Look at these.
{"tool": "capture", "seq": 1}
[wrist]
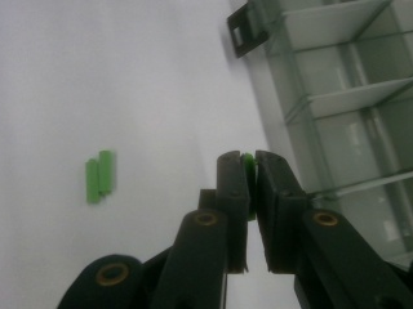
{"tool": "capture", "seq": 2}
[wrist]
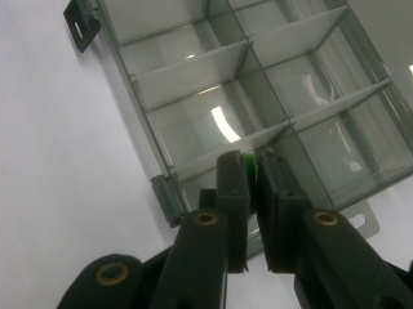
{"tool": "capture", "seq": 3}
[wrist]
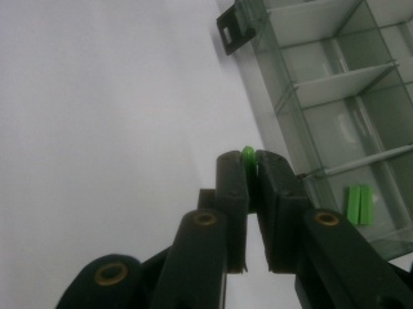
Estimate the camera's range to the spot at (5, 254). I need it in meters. 0.165 m
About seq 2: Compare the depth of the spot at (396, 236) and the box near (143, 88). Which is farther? the spot at (396, 236)
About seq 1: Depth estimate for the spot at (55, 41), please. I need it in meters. 0.183 m
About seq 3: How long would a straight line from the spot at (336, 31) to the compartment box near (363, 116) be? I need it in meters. 0.063 m
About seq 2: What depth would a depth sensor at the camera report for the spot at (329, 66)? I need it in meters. 0.185 m
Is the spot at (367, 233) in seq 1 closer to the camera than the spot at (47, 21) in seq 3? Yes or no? yes
